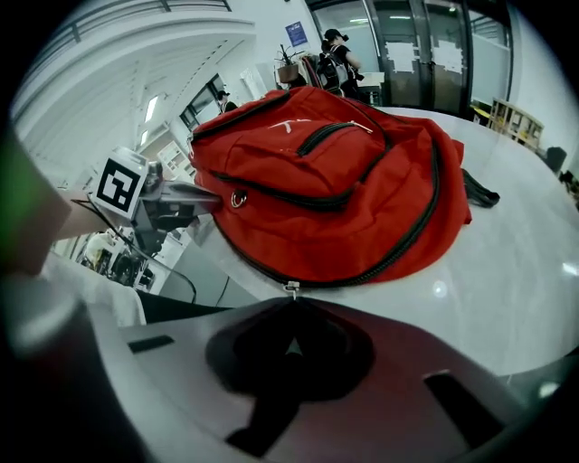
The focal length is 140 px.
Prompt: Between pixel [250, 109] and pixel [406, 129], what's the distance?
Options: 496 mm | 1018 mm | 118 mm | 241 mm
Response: 241 mm

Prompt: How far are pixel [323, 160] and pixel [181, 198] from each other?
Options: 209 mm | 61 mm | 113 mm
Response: 209 mm

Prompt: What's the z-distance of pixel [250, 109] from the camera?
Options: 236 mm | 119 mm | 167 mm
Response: 167 mm

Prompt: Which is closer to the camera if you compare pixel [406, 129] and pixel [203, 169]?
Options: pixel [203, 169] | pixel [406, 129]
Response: pixel [406, 129]

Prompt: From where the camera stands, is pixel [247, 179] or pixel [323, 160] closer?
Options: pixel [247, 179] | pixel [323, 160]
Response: pixel [323, 160]

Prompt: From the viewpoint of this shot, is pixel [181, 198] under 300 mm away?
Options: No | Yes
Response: Yes

